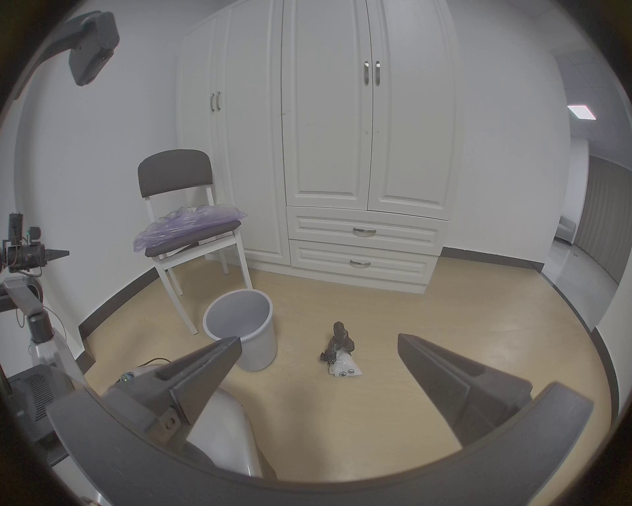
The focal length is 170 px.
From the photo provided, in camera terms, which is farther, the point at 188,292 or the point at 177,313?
the point at 188,292

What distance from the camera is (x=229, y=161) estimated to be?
80.2 cm

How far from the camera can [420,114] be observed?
0.497m

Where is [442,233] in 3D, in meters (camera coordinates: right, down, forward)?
(0.597, -0.095, 0.686)

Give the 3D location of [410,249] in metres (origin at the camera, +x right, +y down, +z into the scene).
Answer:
(0.462, -0.022, 0.771)

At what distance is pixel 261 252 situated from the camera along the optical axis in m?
1.037

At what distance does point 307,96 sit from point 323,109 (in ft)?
0.325

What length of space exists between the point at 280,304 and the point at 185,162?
0.893 meters

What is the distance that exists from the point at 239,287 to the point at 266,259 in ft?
0.788

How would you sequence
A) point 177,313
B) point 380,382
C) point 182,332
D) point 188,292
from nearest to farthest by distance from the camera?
point 380,382 → point 182,332 → point 177,313 → point 188,292

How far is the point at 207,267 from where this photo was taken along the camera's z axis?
1.156 meters

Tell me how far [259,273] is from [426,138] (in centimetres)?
116.5

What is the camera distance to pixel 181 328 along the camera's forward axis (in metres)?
0.662

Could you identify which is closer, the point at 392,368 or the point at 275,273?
the point at 392,368

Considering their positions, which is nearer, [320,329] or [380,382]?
[380,382]

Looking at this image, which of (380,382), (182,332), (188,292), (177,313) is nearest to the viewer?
(380,382)

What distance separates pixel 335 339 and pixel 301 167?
0.727m

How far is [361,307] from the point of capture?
0.831 metres

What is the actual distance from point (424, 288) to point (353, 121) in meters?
0.911

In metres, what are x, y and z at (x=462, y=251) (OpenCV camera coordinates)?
(1.262, -0.016, 1.184)

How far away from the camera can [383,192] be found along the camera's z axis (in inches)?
27.32

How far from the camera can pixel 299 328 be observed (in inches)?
28.31

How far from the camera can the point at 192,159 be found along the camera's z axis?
0.696m
